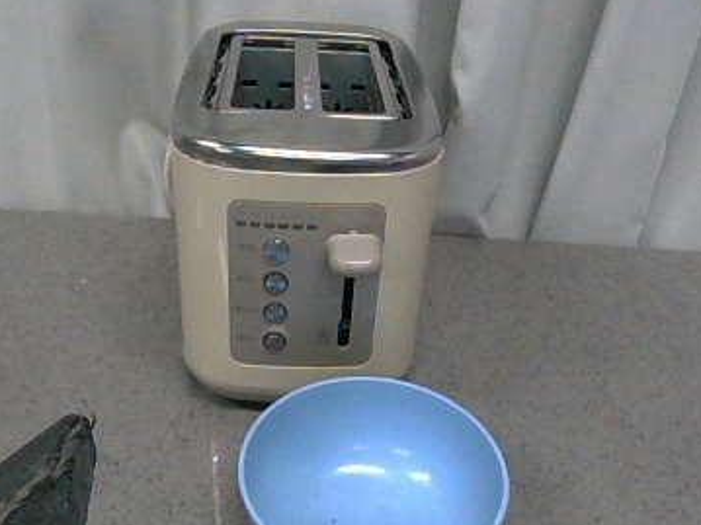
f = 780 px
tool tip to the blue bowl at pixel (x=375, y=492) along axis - 25 centimeters
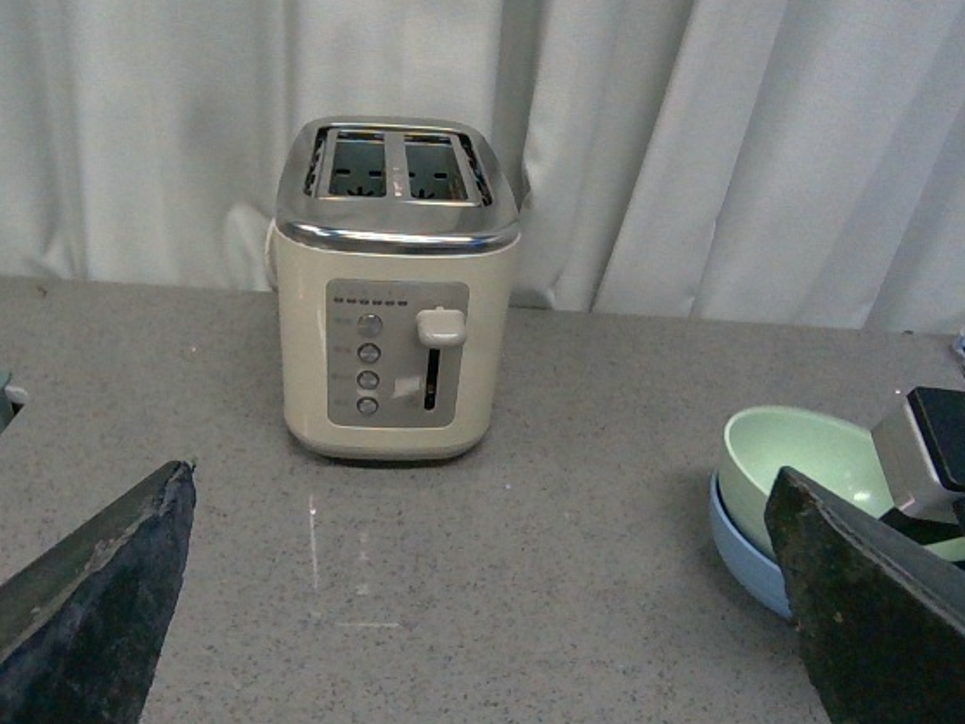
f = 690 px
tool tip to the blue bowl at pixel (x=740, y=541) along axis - 20 centimeters
